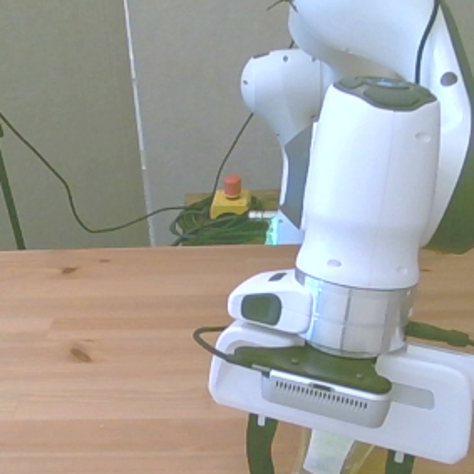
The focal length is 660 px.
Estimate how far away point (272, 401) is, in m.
0.509
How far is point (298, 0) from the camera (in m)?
0.620
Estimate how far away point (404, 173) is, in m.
0.413
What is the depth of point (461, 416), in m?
0.457
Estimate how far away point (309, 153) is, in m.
0.479
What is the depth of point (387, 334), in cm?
45.0
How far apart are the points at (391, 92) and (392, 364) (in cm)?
18.4
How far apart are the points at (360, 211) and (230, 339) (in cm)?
14.4
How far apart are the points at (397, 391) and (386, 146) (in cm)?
17.5
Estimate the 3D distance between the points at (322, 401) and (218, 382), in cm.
8.3
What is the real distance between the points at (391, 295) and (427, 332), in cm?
4.9
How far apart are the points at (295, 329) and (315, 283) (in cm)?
3.7
